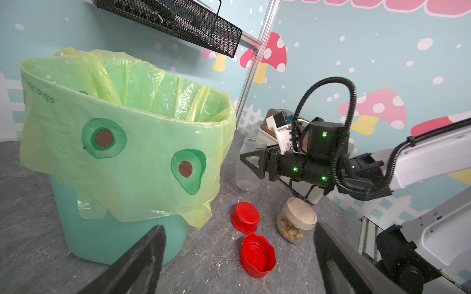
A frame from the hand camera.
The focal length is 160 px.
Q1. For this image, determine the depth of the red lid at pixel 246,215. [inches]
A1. Around 15.6 in

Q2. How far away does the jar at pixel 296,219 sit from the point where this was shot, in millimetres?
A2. Around 389 mm

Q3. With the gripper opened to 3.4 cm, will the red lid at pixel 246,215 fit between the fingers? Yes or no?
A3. No

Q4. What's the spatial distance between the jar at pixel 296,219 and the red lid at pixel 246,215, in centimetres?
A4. Around 12.0 cm

